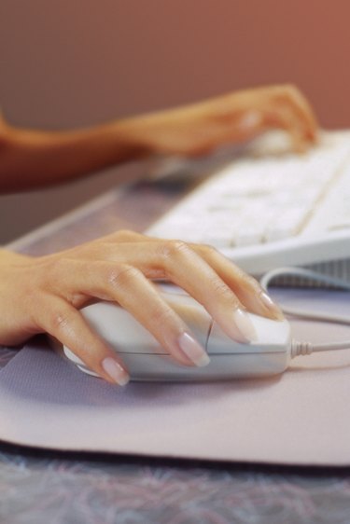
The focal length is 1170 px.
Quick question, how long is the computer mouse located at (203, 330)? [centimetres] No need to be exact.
11
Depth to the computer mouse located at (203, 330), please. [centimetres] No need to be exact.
57
